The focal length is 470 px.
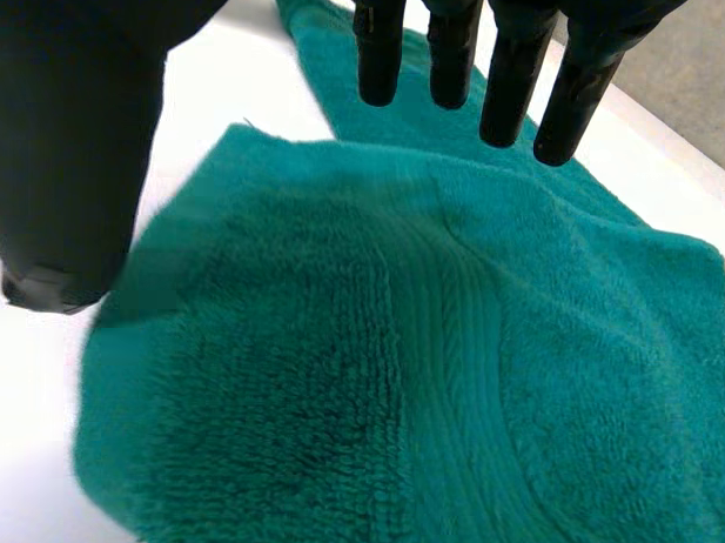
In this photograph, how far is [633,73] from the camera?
0.723m

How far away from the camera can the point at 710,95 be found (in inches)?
24.98

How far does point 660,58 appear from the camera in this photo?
2.258 feet

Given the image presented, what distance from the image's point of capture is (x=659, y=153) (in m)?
0.536

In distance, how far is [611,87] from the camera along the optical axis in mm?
725

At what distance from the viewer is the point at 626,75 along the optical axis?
0.732 meters

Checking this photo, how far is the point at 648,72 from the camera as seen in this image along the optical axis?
0.704 m

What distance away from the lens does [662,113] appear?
0.689 meters

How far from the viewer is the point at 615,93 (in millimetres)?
699
